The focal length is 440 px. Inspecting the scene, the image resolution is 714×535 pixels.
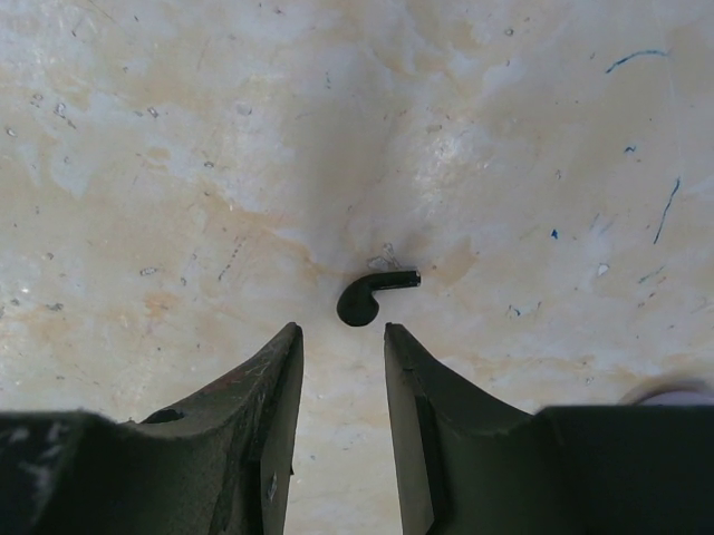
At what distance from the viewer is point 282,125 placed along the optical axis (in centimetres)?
13.7

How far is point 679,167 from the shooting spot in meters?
0.145

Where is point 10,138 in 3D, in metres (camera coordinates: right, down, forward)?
(-0.110, -0.042, 0.138)

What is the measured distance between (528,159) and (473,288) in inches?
1.99

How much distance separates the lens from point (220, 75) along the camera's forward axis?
0.130m

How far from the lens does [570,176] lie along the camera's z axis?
0.479ft

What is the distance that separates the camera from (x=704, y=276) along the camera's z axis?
166mm

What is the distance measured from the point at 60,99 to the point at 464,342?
6.48 inches

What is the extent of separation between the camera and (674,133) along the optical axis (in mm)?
139

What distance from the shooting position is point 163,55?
12.7cm

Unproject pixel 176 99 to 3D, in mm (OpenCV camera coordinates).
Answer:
(-55, -52, 133)

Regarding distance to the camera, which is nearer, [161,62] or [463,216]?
[161,62]

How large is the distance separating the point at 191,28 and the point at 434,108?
0.075 metres

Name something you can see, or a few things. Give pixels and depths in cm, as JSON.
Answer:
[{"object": "small black earbud", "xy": [368, 297], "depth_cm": 16.3}]

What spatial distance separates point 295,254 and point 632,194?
0.119m

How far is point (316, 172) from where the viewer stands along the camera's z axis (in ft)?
0.473

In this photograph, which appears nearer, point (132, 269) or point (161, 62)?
point (161, 62)

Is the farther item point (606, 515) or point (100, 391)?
point (100, 391)
